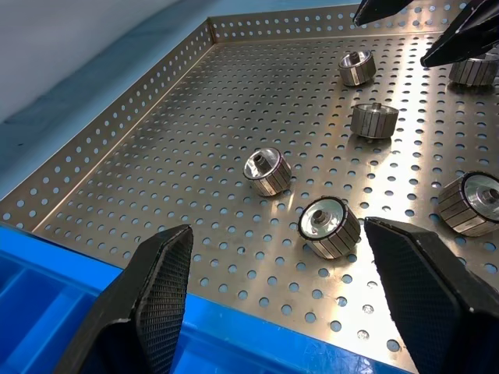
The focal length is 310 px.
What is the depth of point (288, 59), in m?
0.440
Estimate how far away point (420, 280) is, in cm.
7.3
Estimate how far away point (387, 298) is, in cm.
9.6
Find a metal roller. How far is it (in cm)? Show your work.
Pixel: (328, 225)
Edges: (310, 204), (349, 251)
Span in pixels = sqrt((349 - 310)**2 + (251 - 204)**2) = 61 px
True span ~ 4.2 cm
Distance = focal length * true span / span in pixels = 310 * 4.2 / 61 = 21.3 cm
